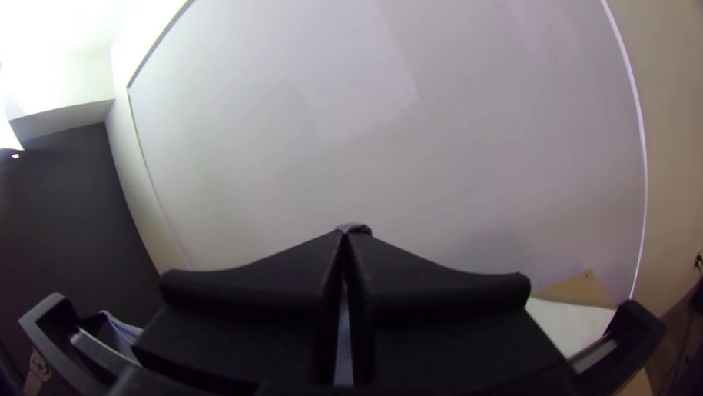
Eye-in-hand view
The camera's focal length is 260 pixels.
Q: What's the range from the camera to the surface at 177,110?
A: Roughly 34 in.
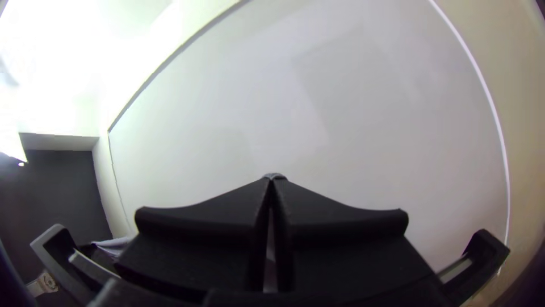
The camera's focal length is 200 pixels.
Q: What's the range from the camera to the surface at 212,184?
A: Roughly 25 in.
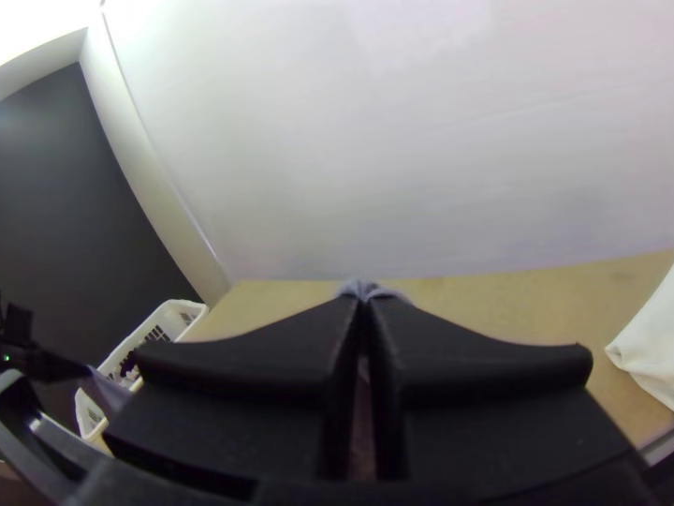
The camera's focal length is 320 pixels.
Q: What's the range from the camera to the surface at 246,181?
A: Roughly 33 in.
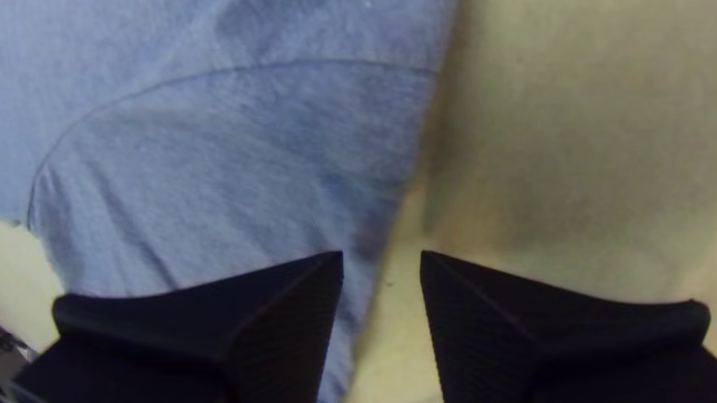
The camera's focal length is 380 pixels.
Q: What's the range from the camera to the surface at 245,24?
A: Roughly 4 in.
